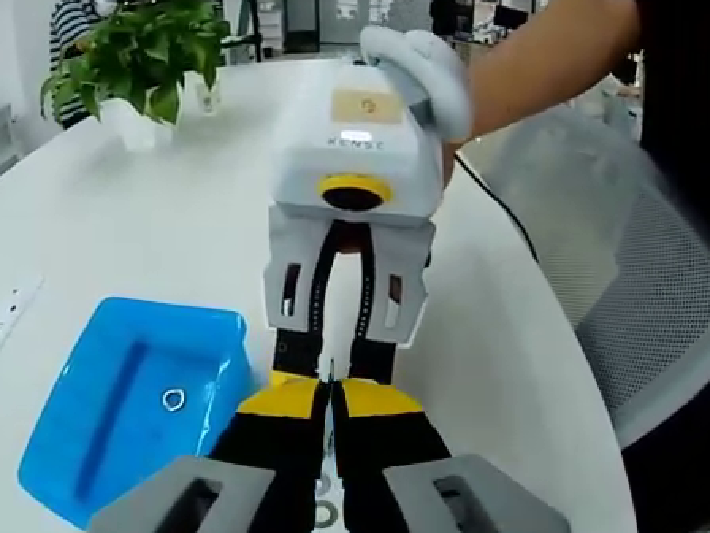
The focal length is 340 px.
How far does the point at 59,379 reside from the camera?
14.6 centimetres

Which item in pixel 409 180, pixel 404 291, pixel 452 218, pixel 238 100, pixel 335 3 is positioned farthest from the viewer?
pixel 335 3

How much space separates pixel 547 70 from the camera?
19.2cm

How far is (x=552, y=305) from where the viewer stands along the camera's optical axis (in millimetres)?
288

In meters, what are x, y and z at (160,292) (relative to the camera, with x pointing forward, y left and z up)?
(0.284, 0.186, -0.030)

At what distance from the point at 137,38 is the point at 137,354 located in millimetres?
507

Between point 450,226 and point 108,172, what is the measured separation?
595mm

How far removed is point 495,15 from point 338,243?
5.43 metres

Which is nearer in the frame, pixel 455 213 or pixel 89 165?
pixel 455 213

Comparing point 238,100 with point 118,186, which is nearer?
point 118,186

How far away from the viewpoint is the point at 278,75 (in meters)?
1.15

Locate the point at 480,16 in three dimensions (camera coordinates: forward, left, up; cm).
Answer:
(407.8, -219.6, 397.6)

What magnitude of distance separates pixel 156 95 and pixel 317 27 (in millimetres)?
5802

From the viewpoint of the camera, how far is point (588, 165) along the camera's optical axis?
32.2 centimetres

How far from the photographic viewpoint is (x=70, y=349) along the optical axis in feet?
0.71

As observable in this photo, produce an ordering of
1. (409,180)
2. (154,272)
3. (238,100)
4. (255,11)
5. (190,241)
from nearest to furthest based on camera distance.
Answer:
(409,180) < (154,272) < (190,241) < (238,100) < (255,11)

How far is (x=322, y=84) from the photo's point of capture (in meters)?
0.11

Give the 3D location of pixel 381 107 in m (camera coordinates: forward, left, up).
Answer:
(0.107, -0.010, 0.055)

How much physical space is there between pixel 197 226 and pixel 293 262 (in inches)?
10.15

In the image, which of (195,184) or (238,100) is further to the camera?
(238,100)

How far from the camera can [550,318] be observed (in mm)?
277

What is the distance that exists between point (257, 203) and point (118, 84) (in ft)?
1.14

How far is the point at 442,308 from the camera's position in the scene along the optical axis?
0.29m
